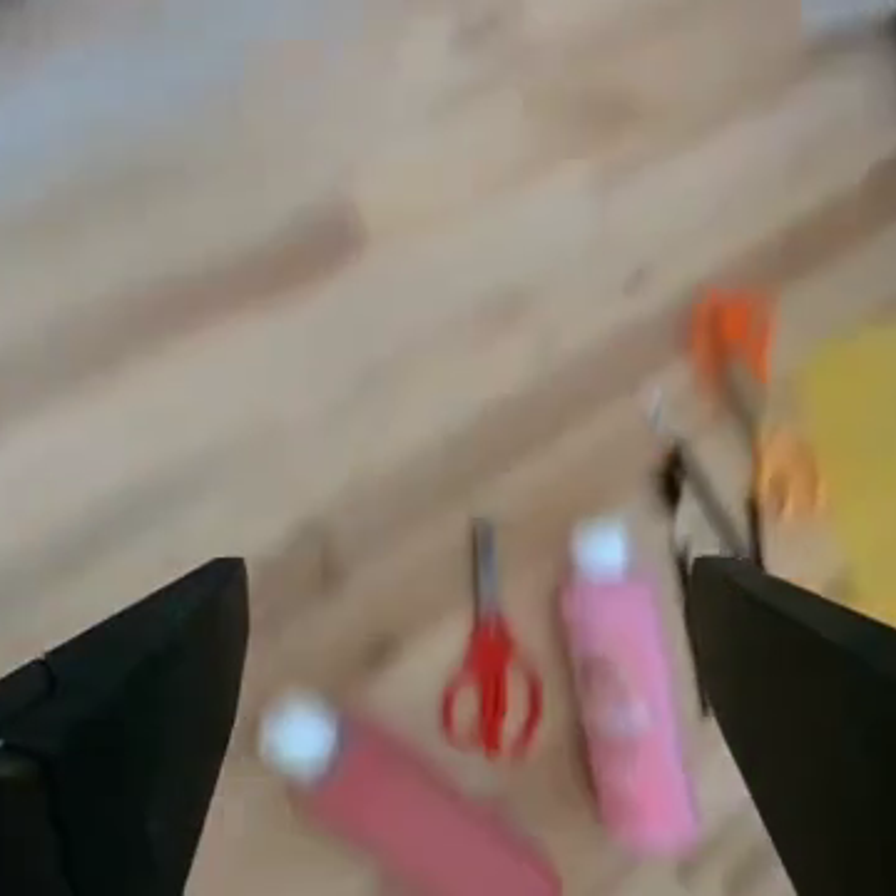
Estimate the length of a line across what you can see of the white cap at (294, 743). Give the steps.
True span: about 3.4 cm
Edges: (280, 773), (318, 697)
Span in the image = sqrt((318 - 280)^2 + (773 - 697)^2) = 85 px
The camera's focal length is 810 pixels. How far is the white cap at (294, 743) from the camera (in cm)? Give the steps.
Depth = focal length * true span / span in the image = 810 * 3.4 / 85 = 32.4 cm
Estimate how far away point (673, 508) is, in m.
0.468
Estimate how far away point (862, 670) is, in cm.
7.3
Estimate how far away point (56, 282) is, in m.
0.322
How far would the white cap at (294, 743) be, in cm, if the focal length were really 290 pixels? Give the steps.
Depth = focal length * true span / span in the image = 290 * 3.4 / 85 = 11.6 cm
